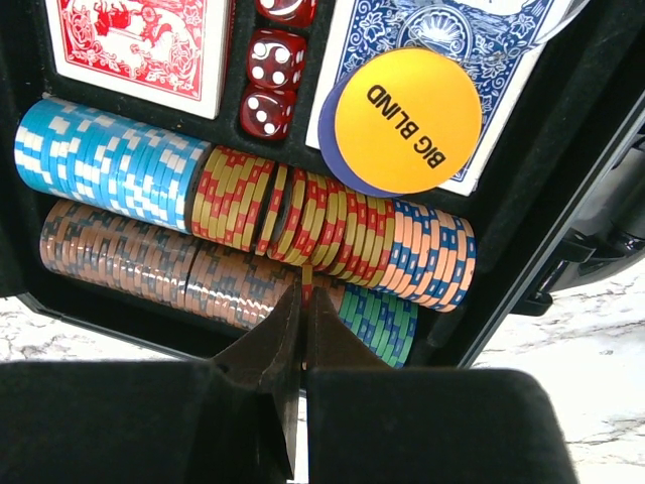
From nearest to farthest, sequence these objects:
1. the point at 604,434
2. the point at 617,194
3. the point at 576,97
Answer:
the point at 576,97, the point at 617,194, the point at 604,434

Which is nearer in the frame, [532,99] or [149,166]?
[532,99]

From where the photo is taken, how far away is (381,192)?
147mm

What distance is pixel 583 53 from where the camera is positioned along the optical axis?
0.349 feet

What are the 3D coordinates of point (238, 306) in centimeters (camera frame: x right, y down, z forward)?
(-3.8, 2.6, 17.5)

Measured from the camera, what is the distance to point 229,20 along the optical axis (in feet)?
0.442

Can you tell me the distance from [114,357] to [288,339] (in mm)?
258

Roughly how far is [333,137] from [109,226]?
110 millimetres

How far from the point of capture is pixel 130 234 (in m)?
0.176

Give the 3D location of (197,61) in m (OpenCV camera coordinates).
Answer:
(-0.046, -0.066, 0.140)

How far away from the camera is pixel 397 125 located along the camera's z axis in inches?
5.14

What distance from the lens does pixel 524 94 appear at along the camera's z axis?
127 mm

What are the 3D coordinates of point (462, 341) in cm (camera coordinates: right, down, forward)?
(5.6, 3.9, 16.2)

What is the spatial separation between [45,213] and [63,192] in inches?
1.22

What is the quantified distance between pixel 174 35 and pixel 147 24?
1.0 centimetres

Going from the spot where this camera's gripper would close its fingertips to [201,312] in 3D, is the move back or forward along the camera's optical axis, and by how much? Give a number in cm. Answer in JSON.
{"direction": "forward", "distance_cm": 3.2}

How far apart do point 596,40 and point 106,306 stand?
22.5cm

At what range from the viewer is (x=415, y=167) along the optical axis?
0.137 meters

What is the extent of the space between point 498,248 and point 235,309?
11.1cm

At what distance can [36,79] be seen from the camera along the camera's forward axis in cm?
15.1

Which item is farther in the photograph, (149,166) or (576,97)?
(149,166)

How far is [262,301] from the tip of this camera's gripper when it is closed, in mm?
33

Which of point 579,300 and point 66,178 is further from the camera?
point 579,300

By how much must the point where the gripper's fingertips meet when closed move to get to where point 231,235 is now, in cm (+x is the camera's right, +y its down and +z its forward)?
(-3.0, -2.3, 0.4)

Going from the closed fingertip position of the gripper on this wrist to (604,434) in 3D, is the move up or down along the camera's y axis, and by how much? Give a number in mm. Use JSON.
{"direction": "down", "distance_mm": 98}

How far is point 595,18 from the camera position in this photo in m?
0.104

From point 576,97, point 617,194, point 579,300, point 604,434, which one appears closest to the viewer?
point 576,97
